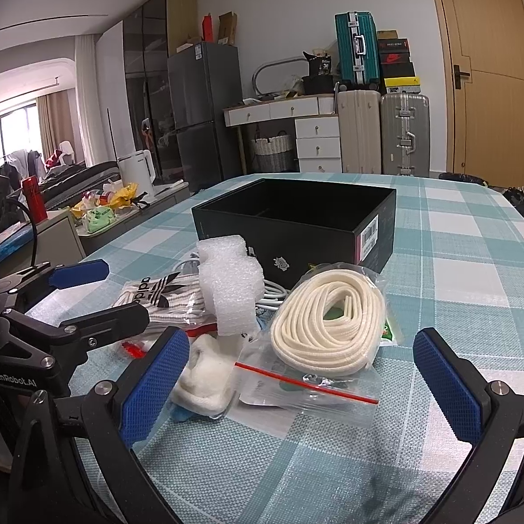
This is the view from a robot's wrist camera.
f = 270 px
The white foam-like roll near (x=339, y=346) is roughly 61 mm across.
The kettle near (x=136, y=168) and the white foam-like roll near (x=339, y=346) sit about 1258 mm from each other.
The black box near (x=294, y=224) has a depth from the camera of 195 mm.
